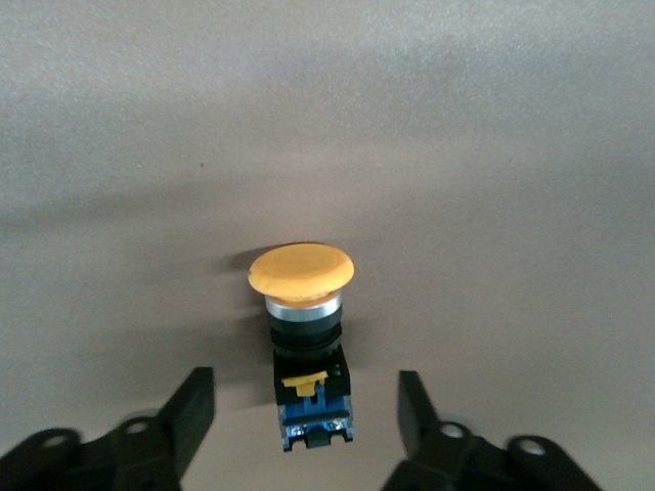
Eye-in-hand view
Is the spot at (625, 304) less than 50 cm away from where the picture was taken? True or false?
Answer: true
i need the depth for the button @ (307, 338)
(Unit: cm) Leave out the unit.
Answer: 14.6
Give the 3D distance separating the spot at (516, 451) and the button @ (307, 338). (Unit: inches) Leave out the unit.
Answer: 2.9
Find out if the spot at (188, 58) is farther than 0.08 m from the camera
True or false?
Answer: true
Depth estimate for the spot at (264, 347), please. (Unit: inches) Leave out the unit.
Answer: 7.0
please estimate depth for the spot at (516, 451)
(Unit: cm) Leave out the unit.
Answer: 10.0
